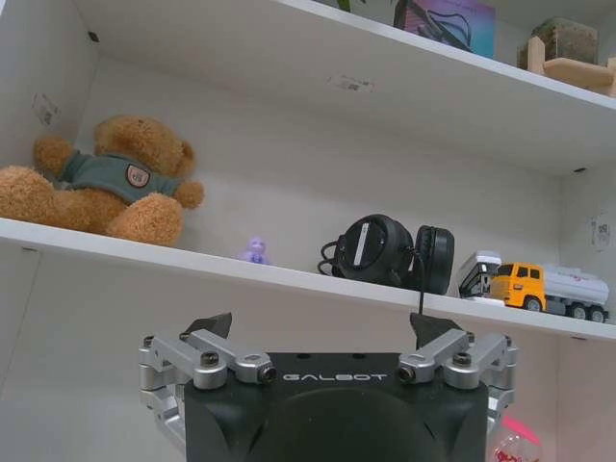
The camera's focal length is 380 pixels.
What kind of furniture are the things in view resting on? They are resting on white shelves.
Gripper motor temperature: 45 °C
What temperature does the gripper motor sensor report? 45 °C
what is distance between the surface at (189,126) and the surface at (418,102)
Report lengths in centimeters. 39.2 cm
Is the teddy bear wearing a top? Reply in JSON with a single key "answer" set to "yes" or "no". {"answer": "yes"}
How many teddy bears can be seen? There is one teddy bear.
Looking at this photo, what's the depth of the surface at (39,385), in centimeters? The camera is 54.2 cm from the surface at (39,385).
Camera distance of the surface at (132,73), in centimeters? 64.1 cm from the camera.
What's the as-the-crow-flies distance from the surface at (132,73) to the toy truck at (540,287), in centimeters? About 77.1 cm, straight-line.
